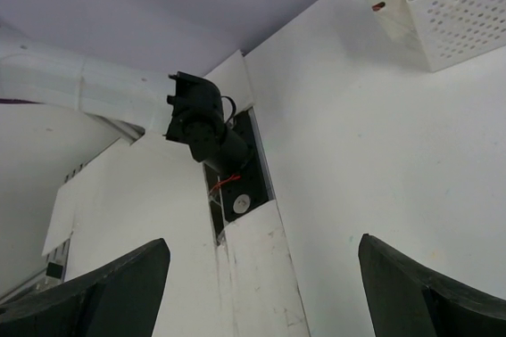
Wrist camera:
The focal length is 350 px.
The lateral correction needed for the perforated white basket at (463,20) is to the right.
In the pointing direction, the distance still to close between the jaws and the perforated white basket at (463,20) is 287 millimeters.
